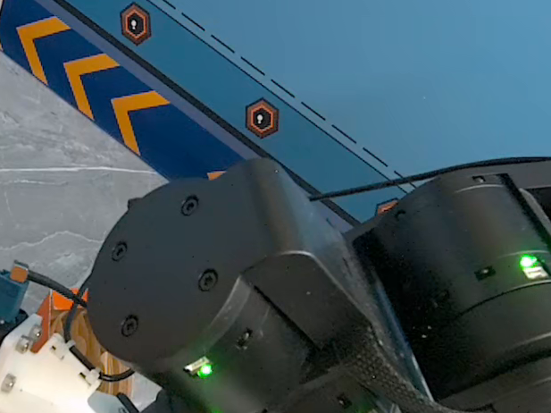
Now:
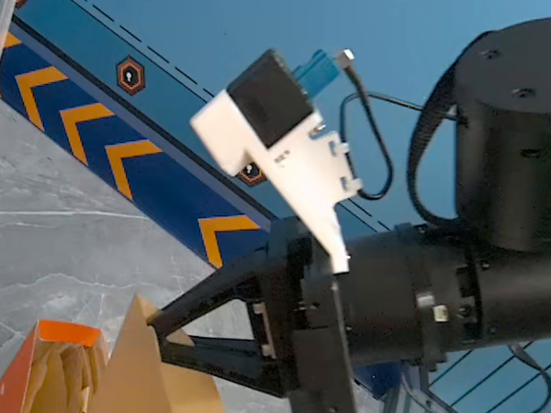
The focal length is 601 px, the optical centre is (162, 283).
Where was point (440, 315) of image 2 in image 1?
moved
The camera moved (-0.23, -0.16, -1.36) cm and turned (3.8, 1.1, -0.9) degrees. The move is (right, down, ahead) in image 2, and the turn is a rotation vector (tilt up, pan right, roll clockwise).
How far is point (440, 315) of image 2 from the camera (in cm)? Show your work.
In image 1: it moved, so can't triangulate
Depth by eye ~ 25.6 cm
